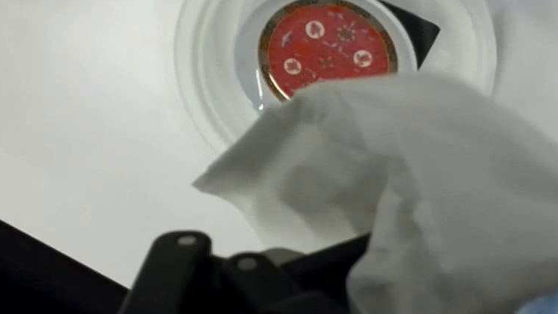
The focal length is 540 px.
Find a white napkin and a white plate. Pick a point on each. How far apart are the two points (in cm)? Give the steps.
White napkin: pixel (448, 178), depth: about 13.0 cm
White plate: pixel (200, 30), depth: about 26.6 cm
Gap across the image: about 10.6 cm
Depth gap = 26.6 - 13.0 = 13.6 cm
Straight-line distance = sqrt(gap across the image^2 + depth gap^2) = sqrt(10.6^2 + 13.6^2) = 17.2 cm
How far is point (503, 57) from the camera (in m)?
0.260
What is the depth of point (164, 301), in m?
0.102
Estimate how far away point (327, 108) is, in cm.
14.6
